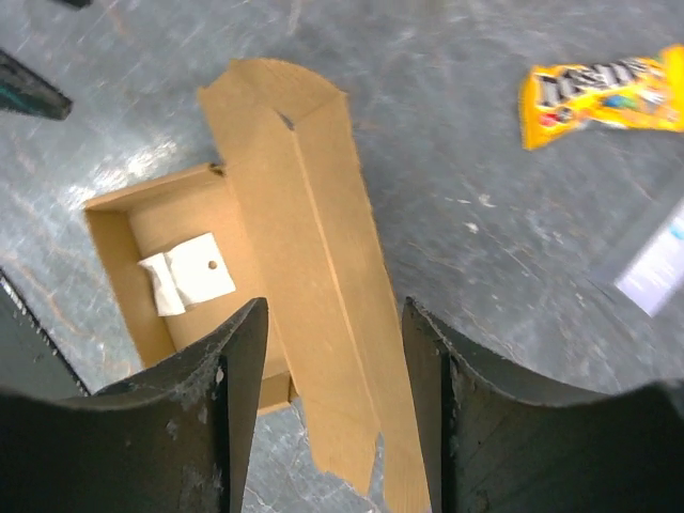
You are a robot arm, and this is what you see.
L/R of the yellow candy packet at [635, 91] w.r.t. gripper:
right
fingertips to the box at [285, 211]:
0.10 m
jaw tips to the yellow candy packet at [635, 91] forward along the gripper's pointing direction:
0.21 m
